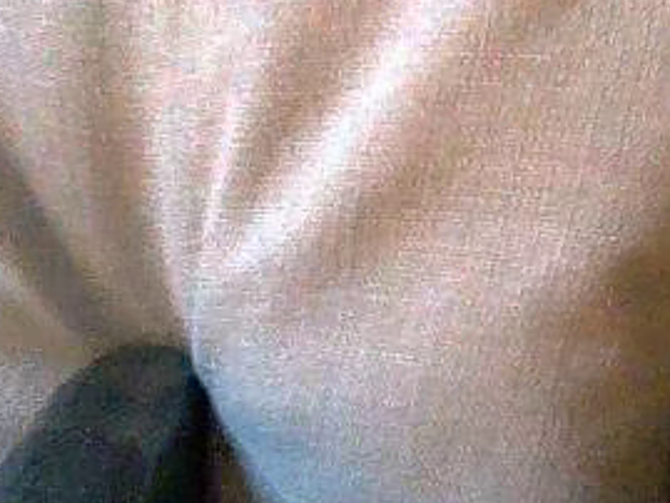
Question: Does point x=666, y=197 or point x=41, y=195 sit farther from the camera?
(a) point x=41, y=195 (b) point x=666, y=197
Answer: (a) point x=41, y=195

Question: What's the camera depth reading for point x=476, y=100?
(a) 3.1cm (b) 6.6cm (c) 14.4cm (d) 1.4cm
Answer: (b) 6.6cm

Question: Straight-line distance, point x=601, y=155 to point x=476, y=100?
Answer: 0.9cm

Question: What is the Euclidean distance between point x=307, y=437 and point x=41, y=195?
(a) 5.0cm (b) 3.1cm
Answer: (b) 3.1cm

